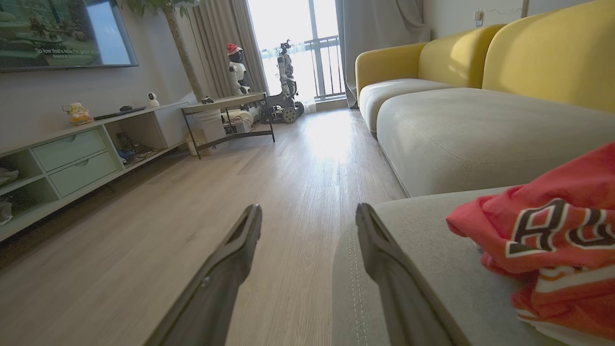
range to the spot at [266, 32] ... 11.5 ft
range to the seat at [457, 269] ... 0.8 ft
range to the spot at [462, 93] ... 3.5 ft
range to the spot at [247, 200] ... 4.1 ft
